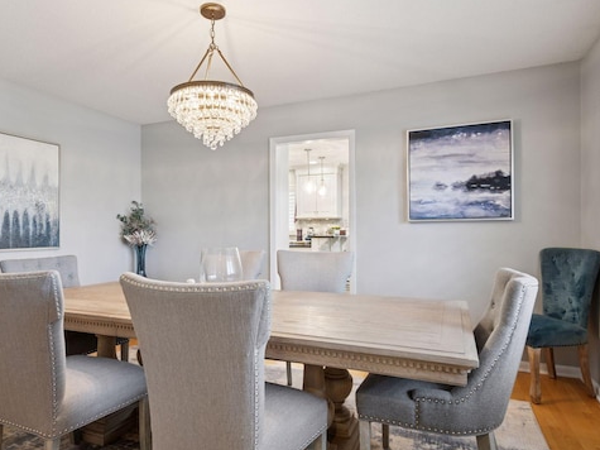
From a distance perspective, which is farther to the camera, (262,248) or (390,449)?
(262,248)

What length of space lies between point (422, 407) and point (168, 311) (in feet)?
3.28

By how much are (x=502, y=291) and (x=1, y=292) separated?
1.95 metres

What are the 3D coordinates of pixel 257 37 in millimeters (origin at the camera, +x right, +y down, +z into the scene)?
(-288, -1240, 2764)

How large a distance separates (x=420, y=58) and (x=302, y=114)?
131cm

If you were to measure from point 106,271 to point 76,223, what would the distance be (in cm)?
65

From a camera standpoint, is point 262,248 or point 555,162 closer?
point 555,162

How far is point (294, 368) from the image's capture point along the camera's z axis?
348cm

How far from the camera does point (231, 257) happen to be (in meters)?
1.79

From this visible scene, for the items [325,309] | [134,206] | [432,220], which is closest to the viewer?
[325,309]

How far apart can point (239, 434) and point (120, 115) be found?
4.15 meters

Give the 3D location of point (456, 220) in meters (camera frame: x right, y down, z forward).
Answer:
(1.33, -0.03, 3.58)

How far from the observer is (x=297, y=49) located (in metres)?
2.98

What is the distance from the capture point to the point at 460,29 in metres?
2.74

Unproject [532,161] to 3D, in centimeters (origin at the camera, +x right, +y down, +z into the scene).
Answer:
(183, -50, 338)

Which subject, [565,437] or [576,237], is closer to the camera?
[565,437]

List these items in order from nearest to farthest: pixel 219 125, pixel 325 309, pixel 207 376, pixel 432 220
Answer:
pixel 207 376
pixel 325 309
pixel 219 125
pixel 432 220

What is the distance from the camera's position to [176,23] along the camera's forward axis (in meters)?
2.55

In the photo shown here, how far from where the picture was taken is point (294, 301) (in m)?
2.15

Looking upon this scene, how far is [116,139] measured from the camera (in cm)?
454

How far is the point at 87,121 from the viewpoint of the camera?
13.6ft

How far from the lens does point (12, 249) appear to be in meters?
3.36

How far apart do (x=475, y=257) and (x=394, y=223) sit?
73cm
